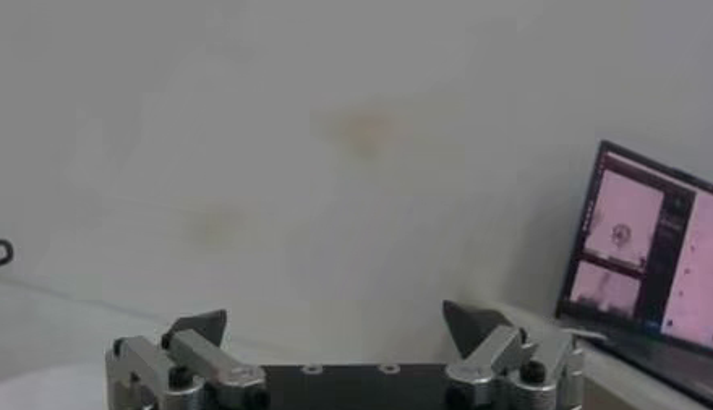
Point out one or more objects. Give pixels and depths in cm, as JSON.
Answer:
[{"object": "laptop", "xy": [674, 266], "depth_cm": 80.4}]

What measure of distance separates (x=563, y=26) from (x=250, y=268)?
0.576 metres

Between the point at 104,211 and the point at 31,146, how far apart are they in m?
0.119

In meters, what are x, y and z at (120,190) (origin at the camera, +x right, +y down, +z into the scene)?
(-0.305, -0.019, 0.667)

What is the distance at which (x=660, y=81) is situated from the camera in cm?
85.6

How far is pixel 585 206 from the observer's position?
751 millimetres

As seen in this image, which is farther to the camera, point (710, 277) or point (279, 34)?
point (710, 277)

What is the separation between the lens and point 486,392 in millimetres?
156

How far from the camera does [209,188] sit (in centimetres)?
69.8

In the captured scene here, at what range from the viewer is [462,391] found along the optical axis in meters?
0.156

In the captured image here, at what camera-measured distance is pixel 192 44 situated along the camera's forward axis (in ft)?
2.226

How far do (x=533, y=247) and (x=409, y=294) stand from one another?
0.678ft

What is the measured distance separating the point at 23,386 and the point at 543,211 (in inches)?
27.70

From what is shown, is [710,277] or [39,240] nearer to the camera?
[39,240]

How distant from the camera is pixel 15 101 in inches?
24.48

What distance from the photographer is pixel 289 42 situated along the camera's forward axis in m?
0.709

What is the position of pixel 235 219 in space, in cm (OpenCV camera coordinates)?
(-16.4, 2.0, 71.1)

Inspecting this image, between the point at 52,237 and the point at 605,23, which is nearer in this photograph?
the point at 52,237
